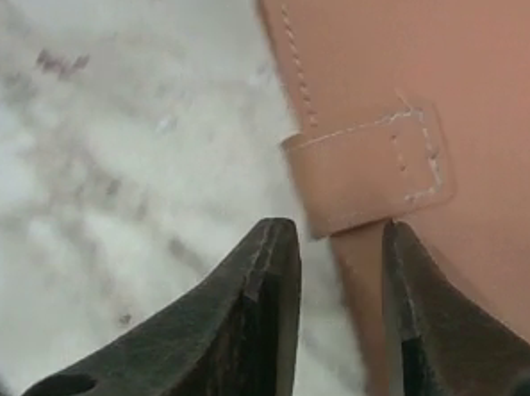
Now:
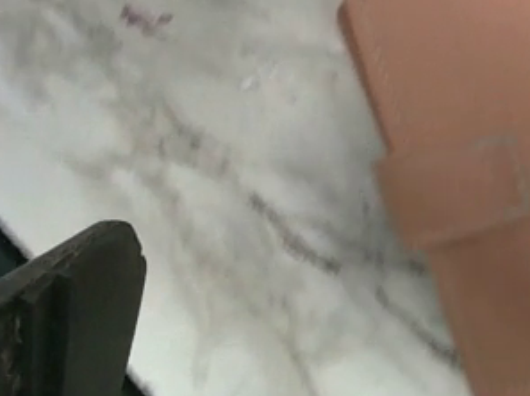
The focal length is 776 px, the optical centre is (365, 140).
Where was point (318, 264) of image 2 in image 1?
hidden
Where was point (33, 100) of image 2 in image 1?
out of view
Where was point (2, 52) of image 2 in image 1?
out of view
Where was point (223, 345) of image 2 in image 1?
out of view
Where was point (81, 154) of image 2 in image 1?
out of view
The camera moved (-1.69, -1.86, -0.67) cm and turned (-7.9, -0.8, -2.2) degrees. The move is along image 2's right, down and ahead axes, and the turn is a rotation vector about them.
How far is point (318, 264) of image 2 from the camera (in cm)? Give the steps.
Same point in image 1: hidden, so can't triangulate
Depth ≈ 20.6 cm
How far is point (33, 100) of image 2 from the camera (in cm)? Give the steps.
Same point in image 1: out of view, so can't triangulate
Depth ≈ 21.6 cm
